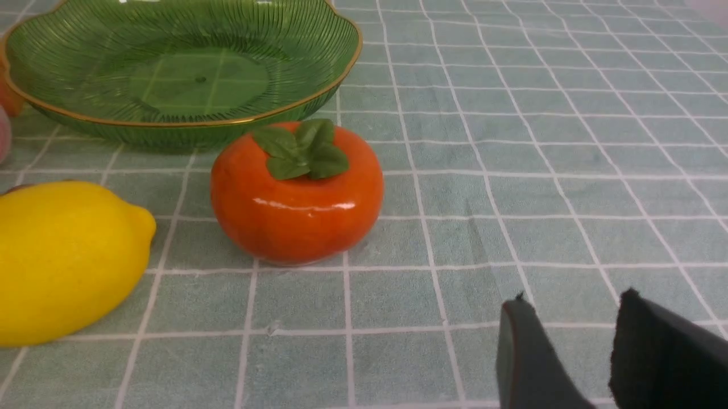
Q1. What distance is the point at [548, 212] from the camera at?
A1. I'd say 32.4 cm.

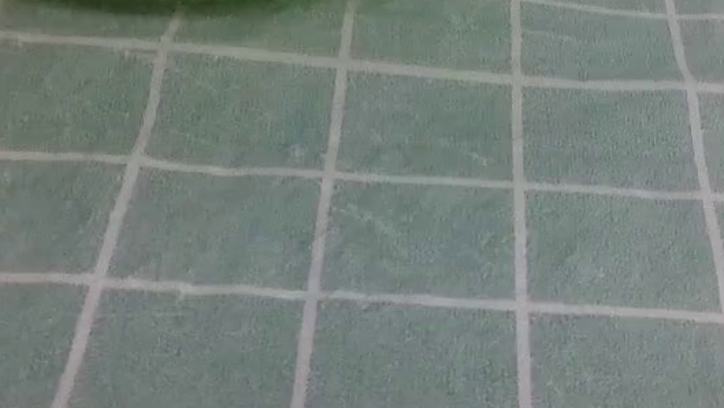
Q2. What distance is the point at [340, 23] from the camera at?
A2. I'd say 35.3 cm.

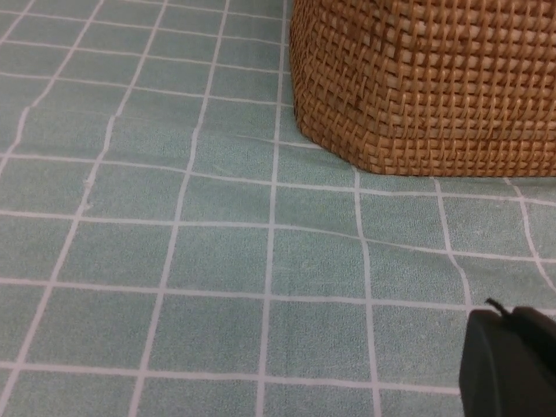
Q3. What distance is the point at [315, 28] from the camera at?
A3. I'd say 28.9 cm.

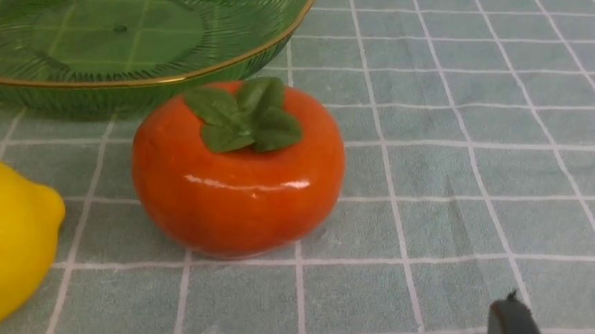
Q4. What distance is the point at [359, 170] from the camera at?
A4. I'd say 32.3 cm.

